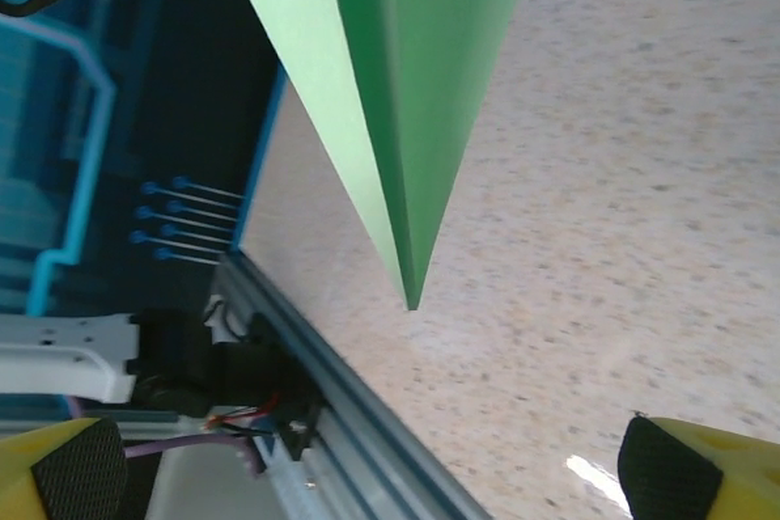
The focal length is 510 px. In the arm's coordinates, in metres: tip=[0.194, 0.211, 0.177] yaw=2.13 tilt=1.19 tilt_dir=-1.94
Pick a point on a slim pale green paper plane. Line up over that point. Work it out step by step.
Slim pale green paper plane: pixel (385, 24)
Going straight down, the gripper lands at: (769, 445)
Gap right in the picture: about 0.034 m (measured in the arm's xy plane; from this camera angle, the point appears left of the landing spot)
Gap up in the picture: about 0.060 m
Picture right, in the arm's axes = (cos(yaw), sin(yaw)) = (cos(2.13), sin(2.13)) = (-0.531, 0.848)
Picture up, in the arm's axes = (-sin(yaw), cos(yaw)) = (-0.848, -0.531)
Move = gap right * picture right + gap up * picture up = 0.034 * (-0.531, 0.848) + 0.060 * (-0.848, -0.531) = (-0.069, -0.003) m
Goal = tip + move = (0.194, 0.211) + (-0.069, -0.003) = (0.125, 0.208) m
Distance to move = sqrt((-0.069)^2 + (-0.003)^2) = 0.069 m
Lined up to begin with (within 0.02 m)? 0.069 >= 0.02, so no
